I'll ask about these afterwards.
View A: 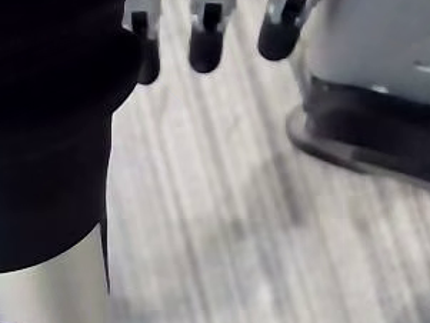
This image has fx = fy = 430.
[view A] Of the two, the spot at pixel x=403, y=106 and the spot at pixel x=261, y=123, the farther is the spot at pixel x=261, y=123.
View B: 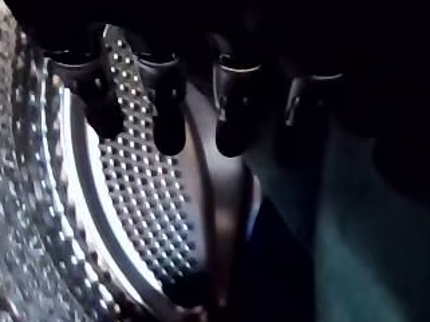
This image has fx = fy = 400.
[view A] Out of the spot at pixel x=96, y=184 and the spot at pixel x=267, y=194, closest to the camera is the spot at pixel x=96, y=184.
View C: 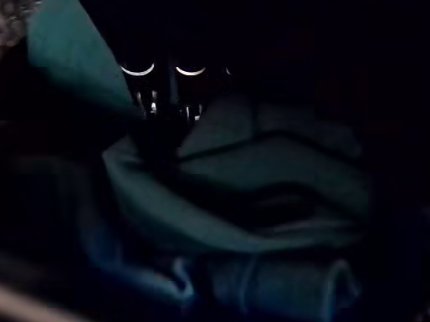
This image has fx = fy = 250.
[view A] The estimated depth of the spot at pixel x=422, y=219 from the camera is 0.483 m.
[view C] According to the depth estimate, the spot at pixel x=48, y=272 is 0.048 m from the camera.
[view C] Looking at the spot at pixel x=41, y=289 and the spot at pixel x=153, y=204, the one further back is the spot at pixel x=153, y=204.
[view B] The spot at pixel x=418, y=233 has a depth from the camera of 0.072 m.
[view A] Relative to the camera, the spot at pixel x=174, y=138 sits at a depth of 0.566 m.
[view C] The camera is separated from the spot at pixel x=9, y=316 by 0.041 m.
